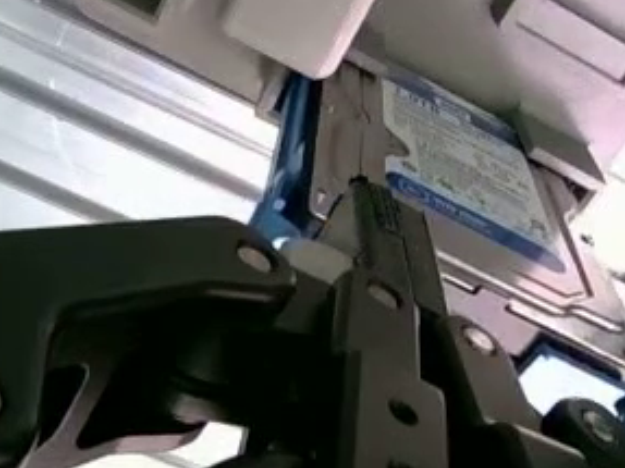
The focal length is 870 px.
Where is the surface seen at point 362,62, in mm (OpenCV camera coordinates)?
(17, -58, 297)

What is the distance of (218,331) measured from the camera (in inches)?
4.40

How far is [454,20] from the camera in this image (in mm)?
326

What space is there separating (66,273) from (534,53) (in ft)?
0.874

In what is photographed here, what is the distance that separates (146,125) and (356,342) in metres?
0.265

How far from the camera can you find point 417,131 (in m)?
0.277

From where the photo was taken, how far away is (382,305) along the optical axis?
0.124 m

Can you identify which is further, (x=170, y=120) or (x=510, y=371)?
(x=170, y=120)

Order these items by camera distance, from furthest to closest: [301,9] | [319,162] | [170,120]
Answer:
[170,120], [319,162], [301,9]

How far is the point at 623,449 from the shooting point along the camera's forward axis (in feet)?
0.383

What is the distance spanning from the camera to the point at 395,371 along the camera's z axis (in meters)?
0.103

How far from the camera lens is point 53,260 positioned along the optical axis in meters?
0.099

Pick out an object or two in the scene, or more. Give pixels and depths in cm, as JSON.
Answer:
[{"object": "disk", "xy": [478, 166], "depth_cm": 27.9}]

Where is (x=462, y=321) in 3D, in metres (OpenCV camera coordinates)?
(0.023, 0.014, 0.134)

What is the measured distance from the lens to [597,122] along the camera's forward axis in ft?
1.124

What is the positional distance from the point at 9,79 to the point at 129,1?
8.5cm

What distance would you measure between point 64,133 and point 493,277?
0.702 feet

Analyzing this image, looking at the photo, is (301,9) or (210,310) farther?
(301,9)
